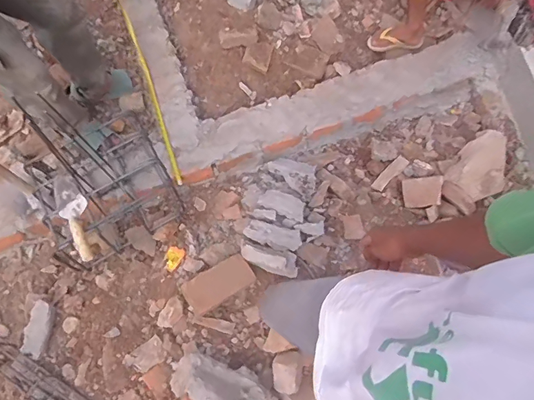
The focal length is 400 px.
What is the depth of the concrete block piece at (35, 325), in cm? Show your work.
Opposite edges: (46, 302), (28, 355)
Actual size ≈ 17.0 cm
Size in the image = √((46 - 28)² + (355 - 302)²) = 56 px
Depth = focal length × actual size / size in the image = 400 × 17.0 / 56 = 121.4 cm
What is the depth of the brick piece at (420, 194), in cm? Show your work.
Opposite edges: (401, 191), (441, 191)
Actual size ≈ 13.8 cm
Size in the image = 441 - 401 = 40 px
Depth = focal length × actual size / size in the image = 400 × 13.8 / 40 = 138.0 cm
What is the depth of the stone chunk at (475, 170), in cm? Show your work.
Opposite edges: (482, 131), (482, 198)
Actual size ≈ 23.7 cm
Size in the image = 198 - 131 = 67 px
Depth = focal length × actual size / size in the image = 400 × 23.7 / 67 = 141.5 cm
